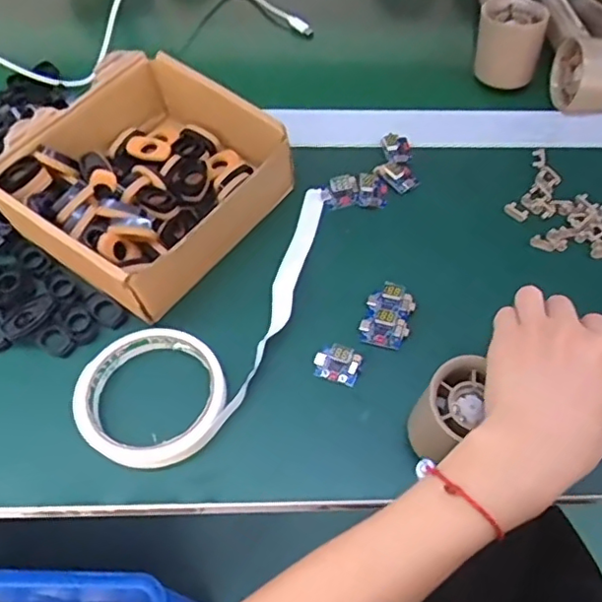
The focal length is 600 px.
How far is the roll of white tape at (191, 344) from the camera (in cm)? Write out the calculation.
Edges: (72, 398), (327, 199)
Physical size ≈ 22.9 cm
Apparent size = √((327 − 72)² + (398 − 199)²) = 323 px
Depth = focal length × physical size / apparent size = 600 × 22.9 / 323 = 42.5 cm
